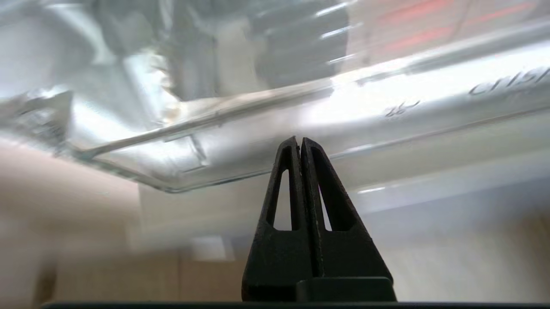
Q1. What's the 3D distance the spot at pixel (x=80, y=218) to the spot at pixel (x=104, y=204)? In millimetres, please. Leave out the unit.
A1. 67

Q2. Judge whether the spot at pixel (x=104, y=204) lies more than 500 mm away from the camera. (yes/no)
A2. No

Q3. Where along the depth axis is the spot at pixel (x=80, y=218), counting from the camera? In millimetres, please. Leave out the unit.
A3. 393

